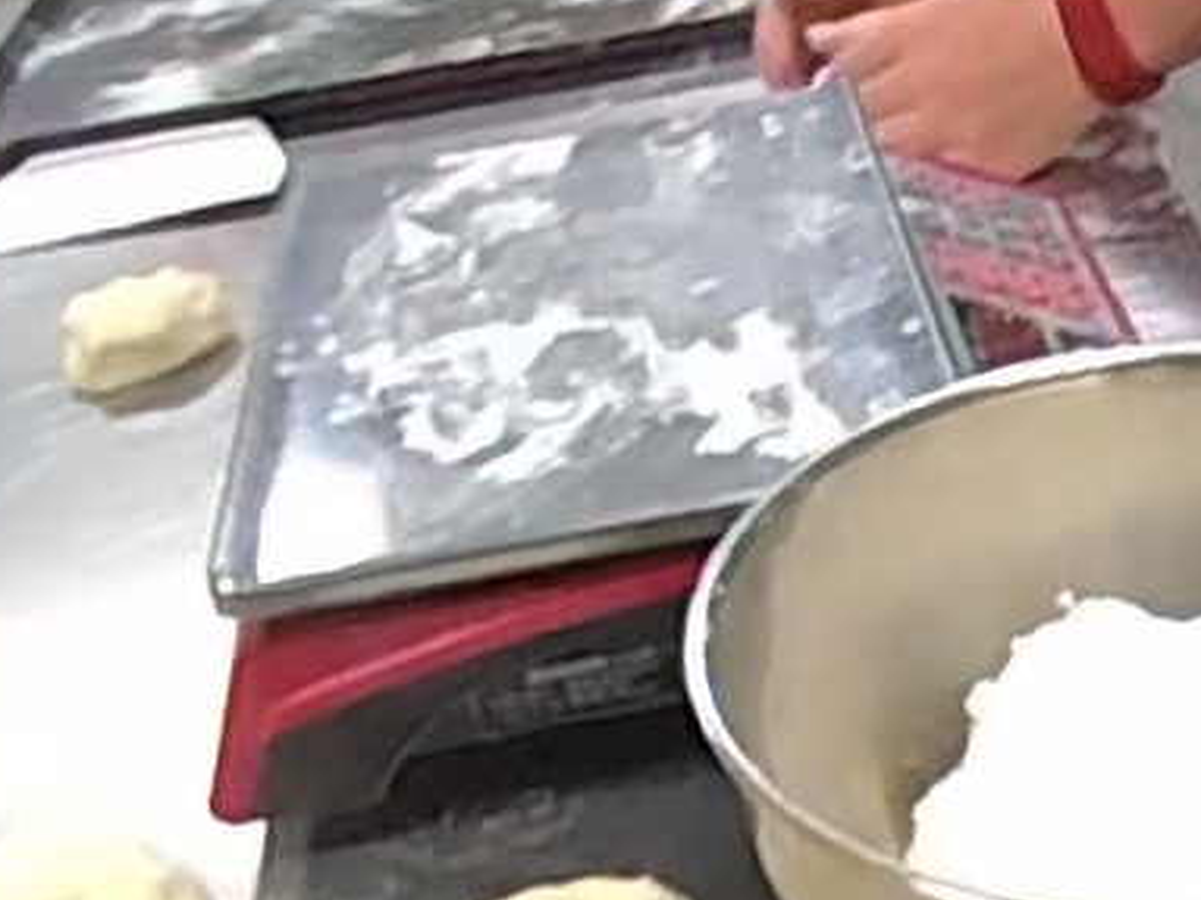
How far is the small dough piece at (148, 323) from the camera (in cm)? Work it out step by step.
Edge pixels: (61, 355), (229, 296)
Actual size ≈ 8.2 cm
Apparent size = sqrt((229 - 61)^2 + (355 - 296)^2) = 178 px
Focal length ≈ 2180 px
Distance from the camera = focal length * actual size / apparent size = 2180 * 8.2 / 178 = 100.4 cm
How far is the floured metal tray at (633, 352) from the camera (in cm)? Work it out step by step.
Edge pixels: (222, 486), (968, 347)
Actual size ≈ 26.1 cm
Apparent size = sqrt((968 - 222)^2 + (486 - 347)^2) = 759 px
Distance from the camera = focal length * actual size / apparent size = 2180 * 26.1 / 759 = 75.0 cm
